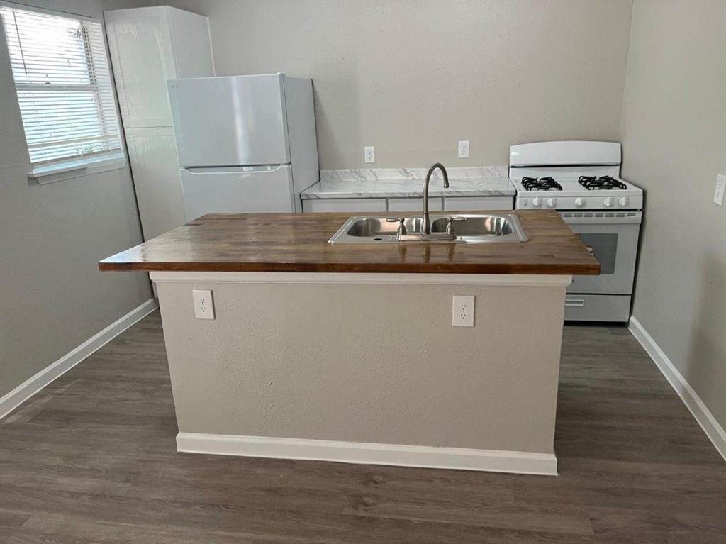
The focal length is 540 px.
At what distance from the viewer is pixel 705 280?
235 cm

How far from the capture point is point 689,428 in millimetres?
2291

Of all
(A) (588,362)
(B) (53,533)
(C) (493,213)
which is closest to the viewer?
(B) (53,533)

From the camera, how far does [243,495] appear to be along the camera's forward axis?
6.58ft

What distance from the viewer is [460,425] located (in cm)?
206

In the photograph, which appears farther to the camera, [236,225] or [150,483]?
[236,225]

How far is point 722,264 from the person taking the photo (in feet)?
7.16

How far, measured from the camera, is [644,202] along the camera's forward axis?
313 cm

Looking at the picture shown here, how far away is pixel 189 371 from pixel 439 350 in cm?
101

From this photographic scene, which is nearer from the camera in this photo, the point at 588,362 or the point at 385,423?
the point at 385,423

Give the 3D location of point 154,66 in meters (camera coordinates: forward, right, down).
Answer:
(3.43, -1.33, -1.31)

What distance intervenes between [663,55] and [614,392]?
1794mm

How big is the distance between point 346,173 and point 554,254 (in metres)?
2.43

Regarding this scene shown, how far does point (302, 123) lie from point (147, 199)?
1201mm

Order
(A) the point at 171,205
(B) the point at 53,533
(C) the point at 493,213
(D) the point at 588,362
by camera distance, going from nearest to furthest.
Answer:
(B) the point at 53,533 < (C) the point at 493,213 < (D) the point at 588,362 < (A) the point at 171,205

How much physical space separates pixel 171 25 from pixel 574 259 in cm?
290

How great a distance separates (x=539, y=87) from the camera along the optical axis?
143 inches

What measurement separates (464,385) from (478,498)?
1.32ft

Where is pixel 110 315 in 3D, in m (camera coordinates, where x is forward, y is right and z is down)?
(3.51, -1.65, 0.29)

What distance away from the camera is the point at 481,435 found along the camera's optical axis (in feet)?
6.75

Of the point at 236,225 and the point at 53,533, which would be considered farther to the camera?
the point at 236,225

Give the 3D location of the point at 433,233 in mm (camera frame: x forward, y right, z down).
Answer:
(2064, 271, -147)

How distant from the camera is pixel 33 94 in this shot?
2.86 m
